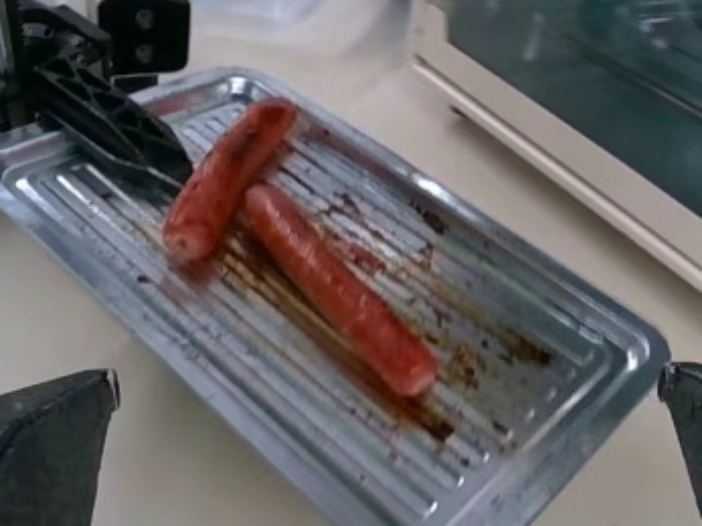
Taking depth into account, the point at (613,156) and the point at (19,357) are 26.0cm apart.
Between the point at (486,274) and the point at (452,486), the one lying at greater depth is the point at (486,274).
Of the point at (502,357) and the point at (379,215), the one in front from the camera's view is the point at (502,357).
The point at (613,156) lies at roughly 35.3cm from the camera.
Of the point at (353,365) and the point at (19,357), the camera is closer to the point at (353,365).
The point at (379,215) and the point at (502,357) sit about 8.4cm from each other.
